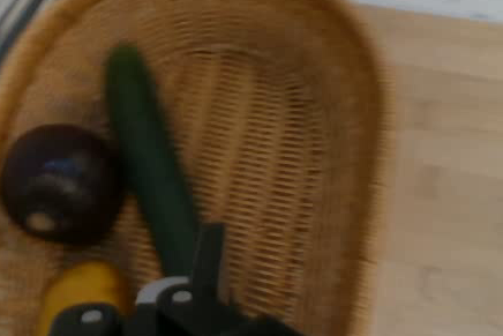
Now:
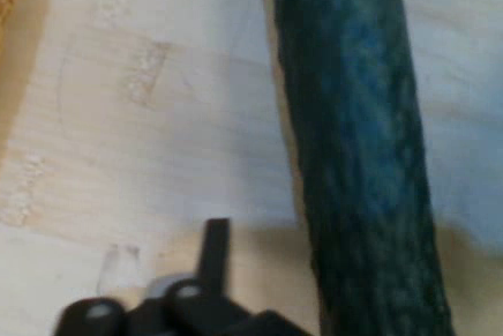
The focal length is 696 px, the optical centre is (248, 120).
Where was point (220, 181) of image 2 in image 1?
[473, 233]
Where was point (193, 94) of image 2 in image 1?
[452, 190]
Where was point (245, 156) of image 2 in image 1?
[484, 220]
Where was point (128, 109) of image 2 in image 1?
[419, 197]
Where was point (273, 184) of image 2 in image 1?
[500, 234]
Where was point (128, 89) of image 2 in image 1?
[418, 188]
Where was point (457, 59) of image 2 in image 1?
out of view
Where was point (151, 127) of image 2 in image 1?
[433, 207]
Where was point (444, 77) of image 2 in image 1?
out of view
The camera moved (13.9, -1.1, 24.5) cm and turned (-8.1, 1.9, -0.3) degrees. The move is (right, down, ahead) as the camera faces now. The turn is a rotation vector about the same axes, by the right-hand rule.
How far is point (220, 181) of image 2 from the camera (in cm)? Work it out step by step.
Same point in image 1: (473, 233)
Lens distortion: small
Corrected for the turn = (473, 233) rotated by (8.1, -1.9, 0.3) degrees = (445, 134)
Parallax in x = 445 - 220 = 225 px
Pixels from centre = 445 - 248 = 197 px
Depth = (focal length * move right - pixels from centre * move ahead) / parallax = (696 * 13.9 - 197 * 24.5) / 225 = (9674.4 - 4826.5) / 225 = 4847.9 / 225 = 21.5 cm
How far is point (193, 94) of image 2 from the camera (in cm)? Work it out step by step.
Same point in image 1: (452, 190)
Lens distortion: small
Corrected for the turn = (452, 190) rotated by (8.1, -1.9, 0.3) degrees = (426, 92)
Parallax in x = 426 - 193 = 233 px
Pixels from centre = 426 - 248 = 178 px
Depth = (focal length * move right - pixels from centre * move ahead) / parallax = (696 * 13.9 - 178 * 24.5) / 233 = (9674.4 - 4361) / 233 = 5313.4 / 233 = 22.8 cm
